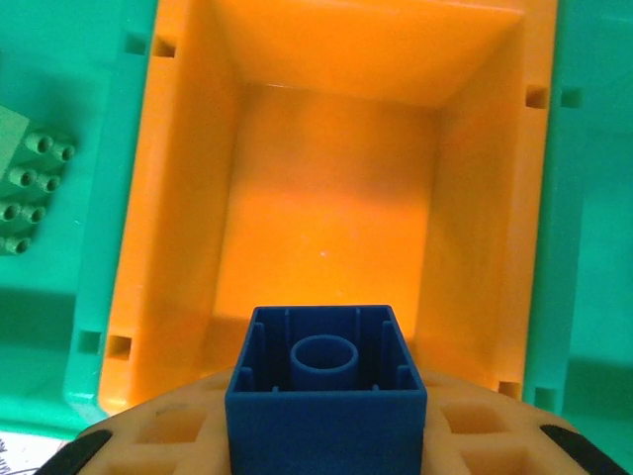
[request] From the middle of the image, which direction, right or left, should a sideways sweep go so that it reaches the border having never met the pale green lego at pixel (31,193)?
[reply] right
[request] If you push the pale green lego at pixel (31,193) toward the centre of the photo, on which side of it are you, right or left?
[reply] left
